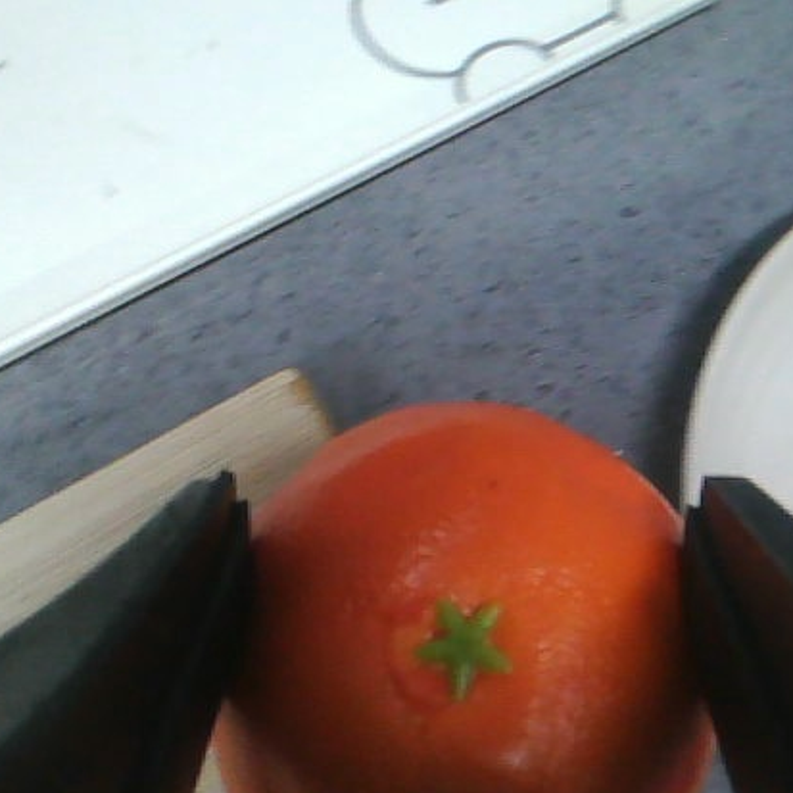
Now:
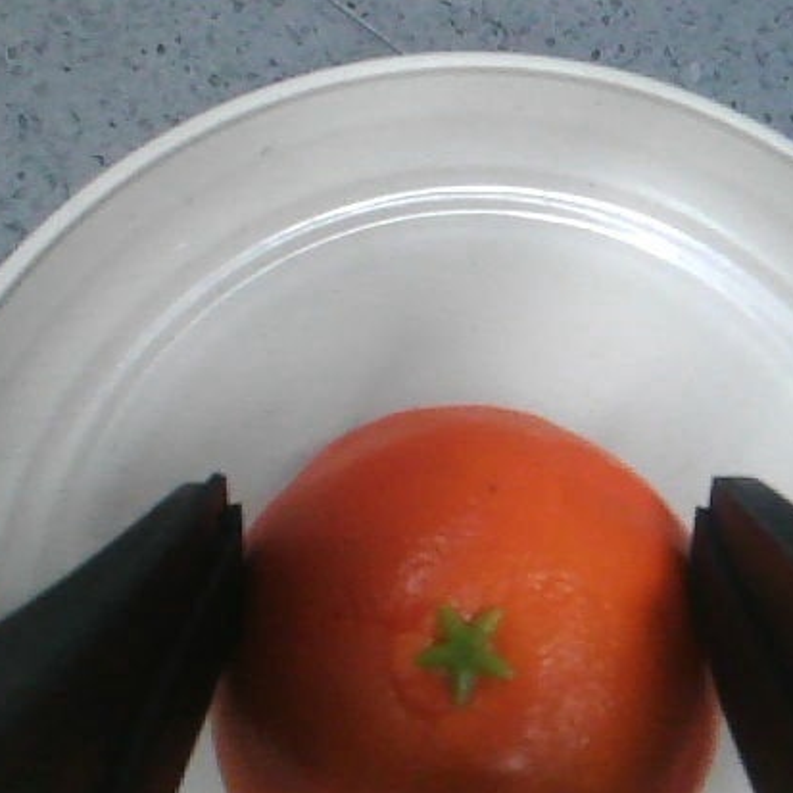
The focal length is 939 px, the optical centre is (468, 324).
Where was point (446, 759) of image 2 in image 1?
moved
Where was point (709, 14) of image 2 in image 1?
out of view
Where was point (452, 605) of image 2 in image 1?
moved
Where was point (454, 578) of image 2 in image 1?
moved
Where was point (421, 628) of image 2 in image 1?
moved
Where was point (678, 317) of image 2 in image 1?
out of view
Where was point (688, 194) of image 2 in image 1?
out of view
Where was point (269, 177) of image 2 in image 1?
out of view
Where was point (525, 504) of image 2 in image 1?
moved
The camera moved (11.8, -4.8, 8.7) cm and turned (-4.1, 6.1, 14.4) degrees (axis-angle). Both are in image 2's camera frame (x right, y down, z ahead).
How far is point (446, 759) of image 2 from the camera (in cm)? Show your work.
Same point in image 1: it moved, so can't triangulate
Estimated depth: about 9.6 cm
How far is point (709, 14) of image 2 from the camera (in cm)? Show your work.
Same point in image 1: out of view, so can't triangulate
Estimated depth: about 22.5 cm
